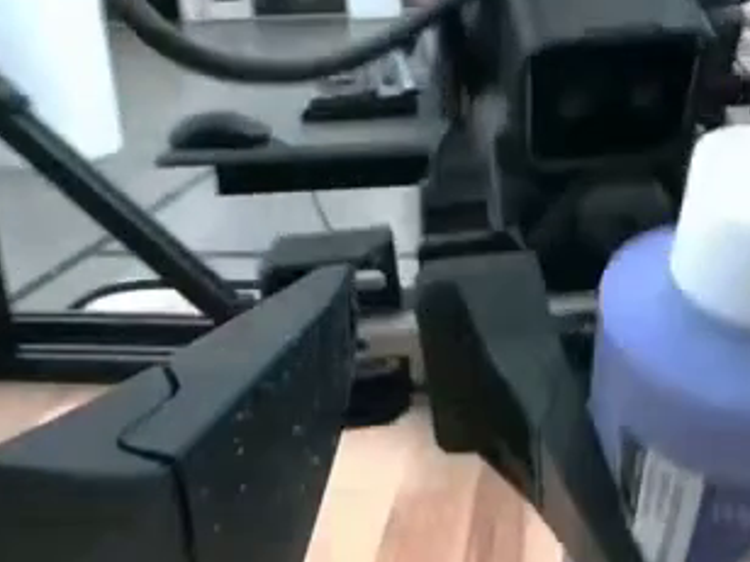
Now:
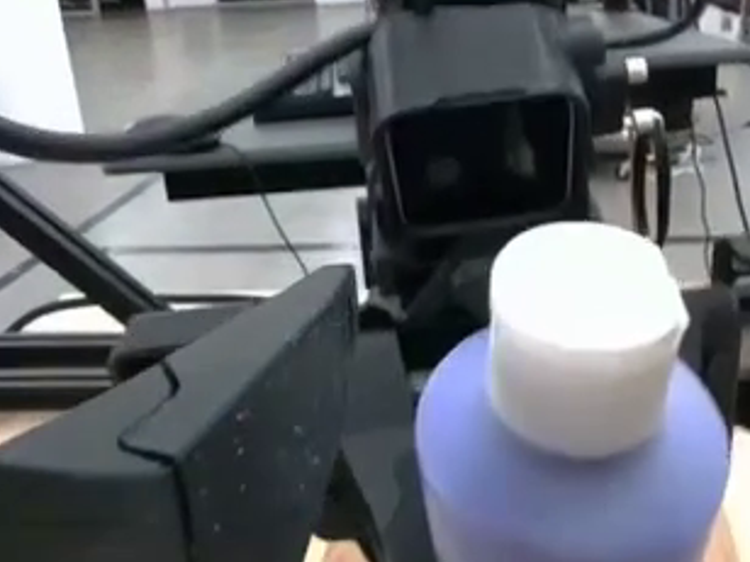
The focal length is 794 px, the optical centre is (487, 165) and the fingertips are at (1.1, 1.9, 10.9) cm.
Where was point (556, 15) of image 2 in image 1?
out of view
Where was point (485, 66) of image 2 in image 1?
[623, 3]
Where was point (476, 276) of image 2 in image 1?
[604, 204]
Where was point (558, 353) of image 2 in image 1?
out of view
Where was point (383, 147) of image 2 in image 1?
[522, 81]
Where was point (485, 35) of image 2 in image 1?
out of view
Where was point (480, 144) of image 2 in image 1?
[610, 81]
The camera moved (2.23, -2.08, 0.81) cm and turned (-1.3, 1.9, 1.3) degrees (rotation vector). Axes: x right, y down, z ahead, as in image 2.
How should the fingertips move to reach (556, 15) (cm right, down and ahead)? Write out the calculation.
Same point in image 1: out of view, so can't triangulate
Estimated depth: about 19.1 cm
Right of the camera = (x - centre x) * depth / focal length = (556 - 487) * 19.1 / 794 = 1.7 cm
Down from the camera = (y - centre y) * depth / focal length = (15 - 165) * 19.1 / 794 = -3.6 cm
From the fingertips = (right, down, depth) - fingertips = (1.7, -3.6, 19.1) - (1.1, 1.9, 10.9) = (0.6, -5.5, 8.2) cm
Would the fingertips close on that exact spot? no
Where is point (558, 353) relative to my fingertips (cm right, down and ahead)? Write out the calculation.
Same point in image 1: out of view, so can't triangulate
Estimated depth: about 10.1 cm
Right of the camera = (x - centre x) * depth / focal length = (558 - 487) * 10.1 / 794 = 0.9 cm
Down from the camera = (y - centre y) * depth / focal length = (353 - 165) * 10.1 / 794 = 2.4 cm
From the fingertips = (right, down, depth) - fingertips = (0.9, 2.4, 10.1) - (1.1, 1.9, 10.9) = (-0.2, 0.5, -0.8) cm
Would the fingertips close on that exact spot? yes
